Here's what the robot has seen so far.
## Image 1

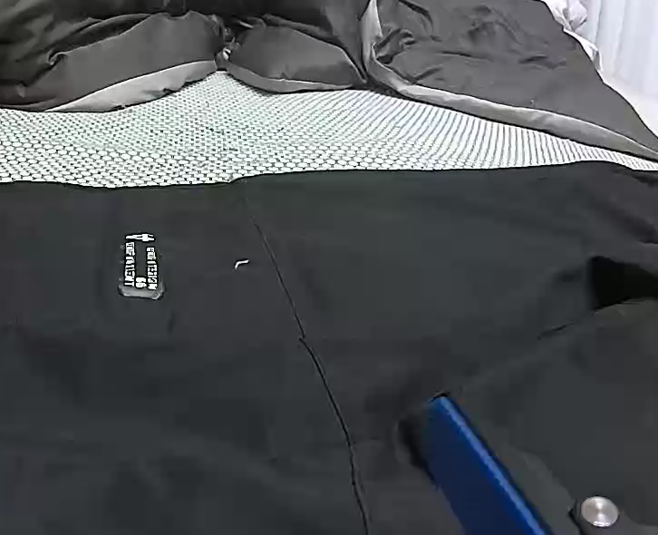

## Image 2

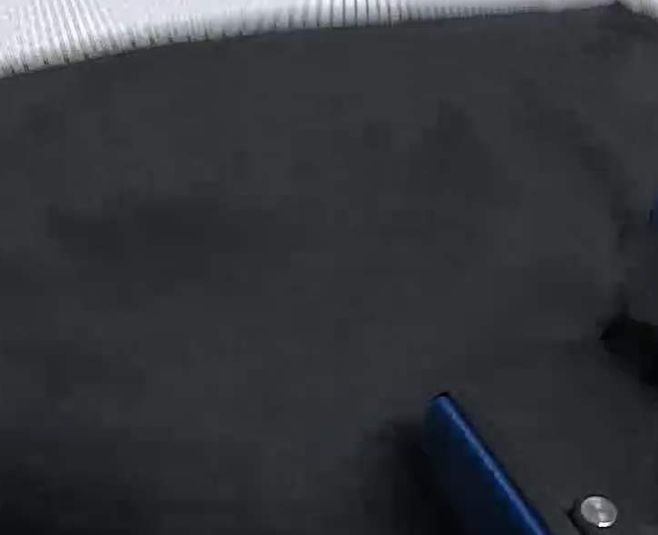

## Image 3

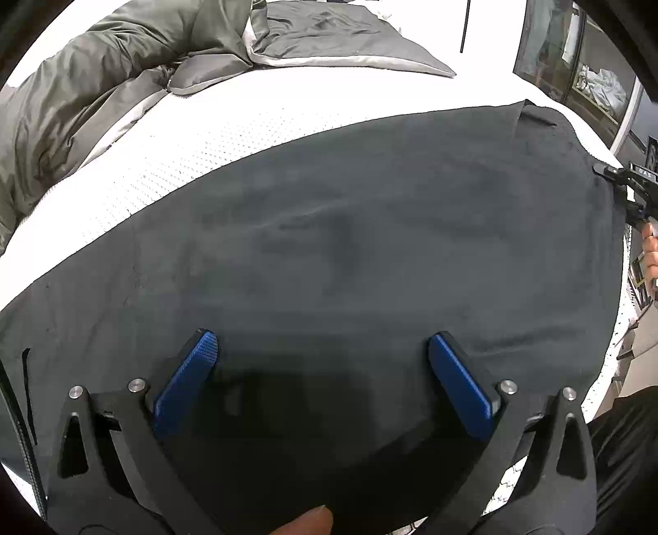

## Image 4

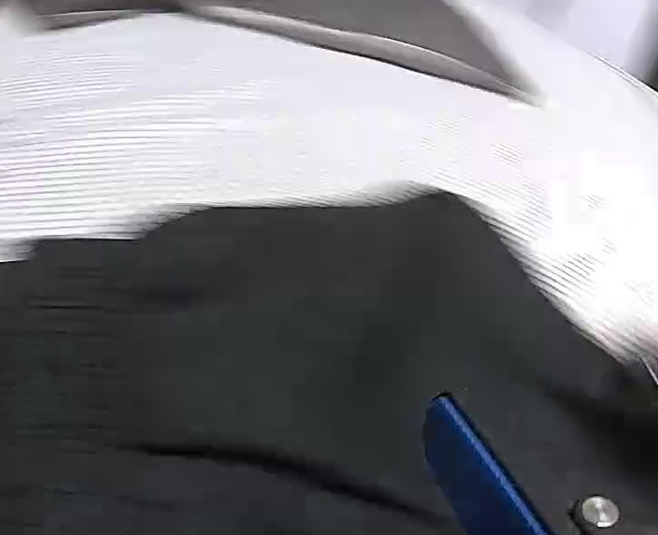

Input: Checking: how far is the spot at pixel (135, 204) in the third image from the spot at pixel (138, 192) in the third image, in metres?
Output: ~0.021 m.
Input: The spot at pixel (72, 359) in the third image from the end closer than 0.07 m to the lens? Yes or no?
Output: No.
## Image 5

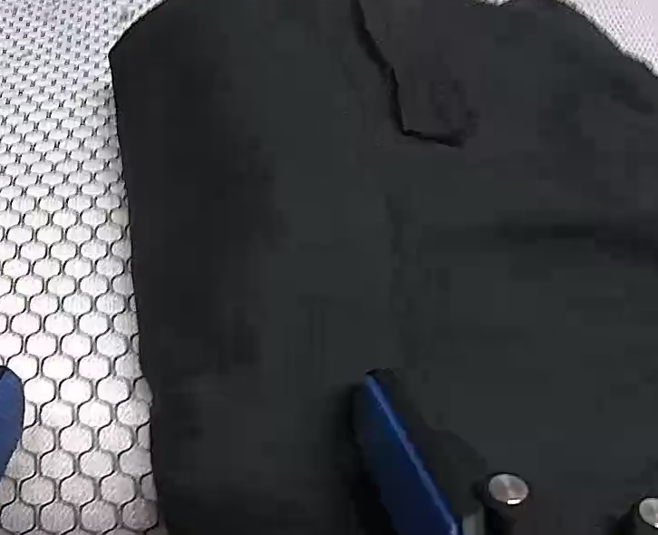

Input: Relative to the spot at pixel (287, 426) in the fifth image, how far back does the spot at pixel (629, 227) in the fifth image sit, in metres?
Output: ~0.063 m.
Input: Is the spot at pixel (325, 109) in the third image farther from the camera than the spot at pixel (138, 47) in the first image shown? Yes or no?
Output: No.
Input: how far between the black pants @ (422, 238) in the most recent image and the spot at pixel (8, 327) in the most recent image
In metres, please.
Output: ~0.119 m.
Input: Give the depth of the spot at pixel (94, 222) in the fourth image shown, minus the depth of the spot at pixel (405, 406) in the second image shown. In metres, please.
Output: 0.151 m.
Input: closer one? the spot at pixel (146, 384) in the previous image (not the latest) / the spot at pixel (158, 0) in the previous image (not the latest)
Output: The spot at pixel (146, 384) in the previous image (not the latest).
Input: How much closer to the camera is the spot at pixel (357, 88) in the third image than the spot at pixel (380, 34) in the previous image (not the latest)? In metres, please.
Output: 0.322 m.
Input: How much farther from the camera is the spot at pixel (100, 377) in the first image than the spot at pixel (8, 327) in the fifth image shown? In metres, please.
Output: 0.076 m.
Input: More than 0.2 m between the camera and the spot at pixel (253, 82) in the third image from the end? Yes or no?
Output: Yes.
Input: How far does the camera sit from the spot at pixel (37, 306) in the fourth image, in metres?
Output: ~0.225 m.
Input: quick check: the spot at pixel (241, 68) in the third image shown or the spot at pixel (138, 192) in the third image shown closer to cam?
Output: The spot at pixel (138, 192) in the third image shown.
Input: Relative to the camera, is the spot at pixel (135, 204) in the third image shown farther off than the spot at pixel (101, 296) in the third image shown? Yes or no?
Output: Yes.
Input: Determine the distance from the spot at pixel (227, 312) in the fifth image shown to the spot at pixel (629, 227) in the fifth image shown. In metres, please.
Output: ~0.131 m.
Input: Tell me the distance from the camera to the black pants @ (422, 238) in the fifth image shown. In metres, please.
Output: ~0.138 m.
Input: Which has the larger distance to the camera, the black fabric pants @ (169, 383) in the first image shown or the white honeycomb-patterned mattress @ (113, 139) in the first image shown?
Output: The white honeycomb-patterned mattress.
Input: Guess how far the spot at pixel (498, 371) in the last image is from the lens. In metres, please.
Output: ~0.123 m.
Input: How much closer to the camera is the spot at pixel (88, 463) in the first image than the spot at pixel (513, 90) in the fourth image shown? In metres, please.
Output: 0.498 m.
